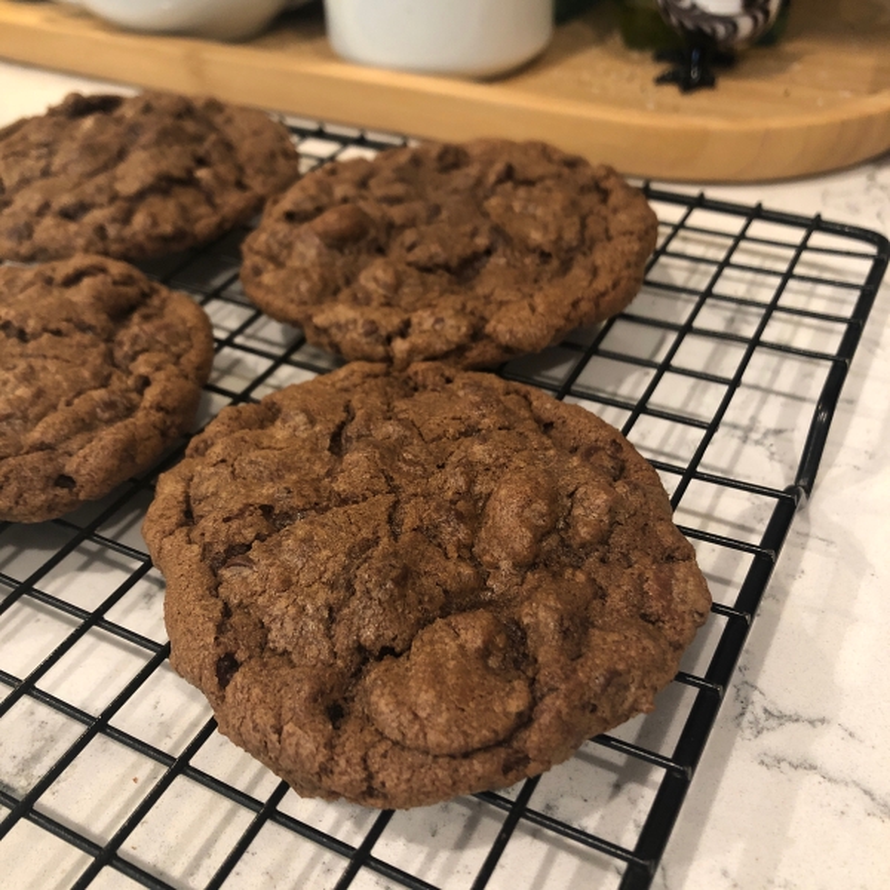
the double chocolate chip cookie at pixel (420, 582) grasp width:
10 cm
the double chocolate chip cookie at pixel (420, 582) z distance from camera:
24 cm
